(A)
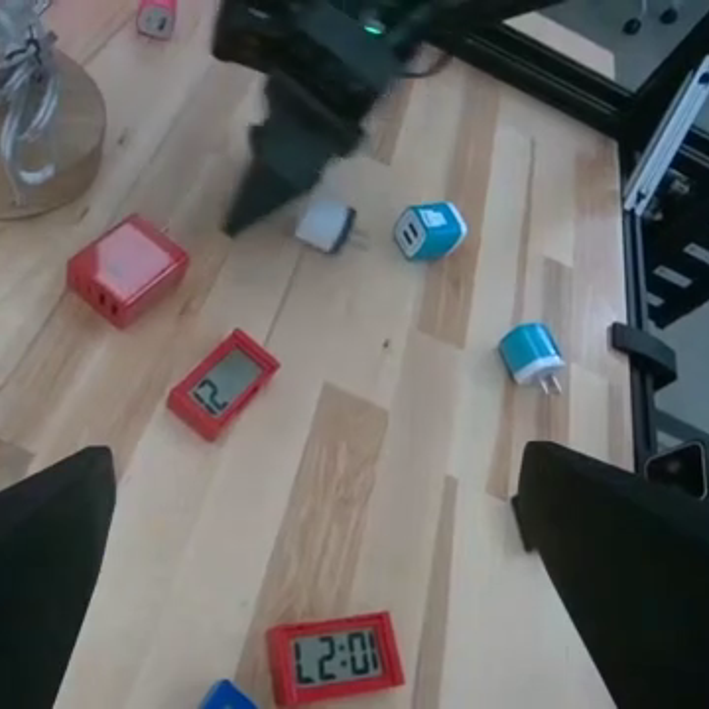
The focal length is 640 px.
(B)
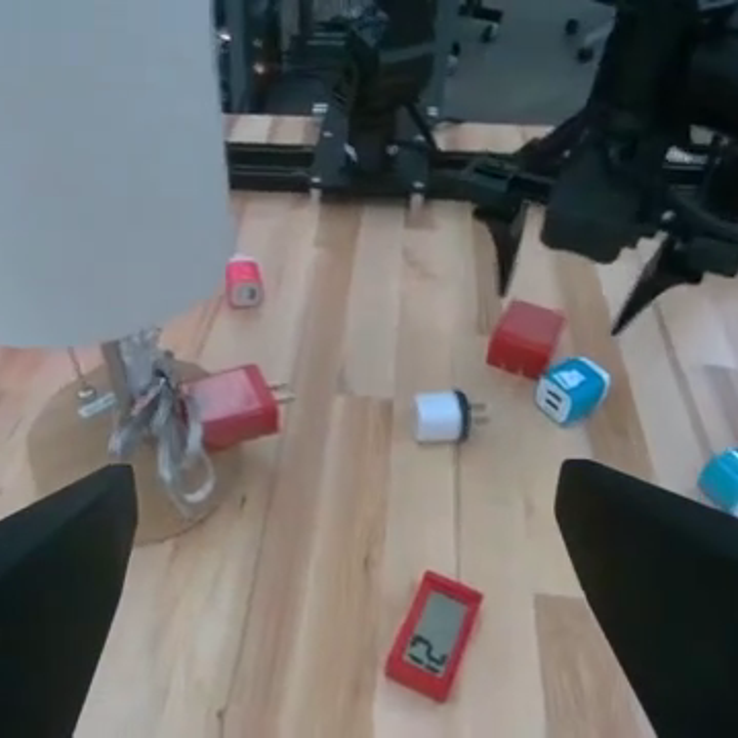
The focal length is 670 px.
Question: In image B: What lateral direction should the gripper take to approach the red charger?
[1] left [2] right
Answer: 2

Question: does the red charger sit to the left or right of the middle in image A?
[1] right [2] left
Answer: 2

